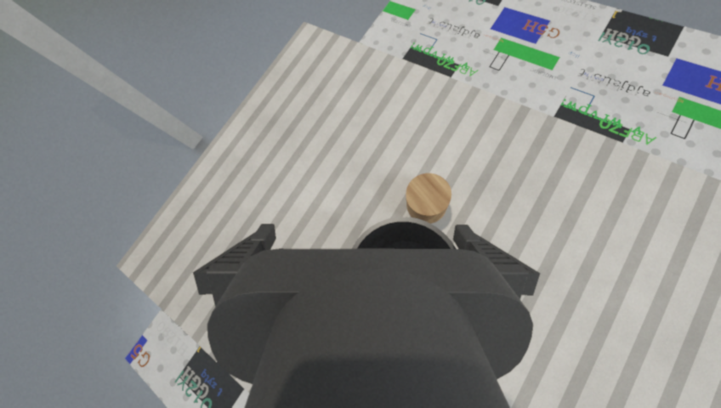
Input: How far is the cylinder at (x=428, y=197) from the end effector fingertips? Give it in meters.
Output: ~0.099 m
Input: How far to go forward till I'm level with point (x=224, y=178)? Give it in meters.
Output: ~0.169 m
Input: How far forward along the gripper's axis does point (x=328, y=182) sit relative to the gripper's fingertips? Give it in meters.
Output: ~0.142 m
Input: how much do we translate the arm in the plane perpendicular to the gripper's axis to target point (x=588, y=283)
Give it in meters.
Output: right 0.189 m / down 0.073 m
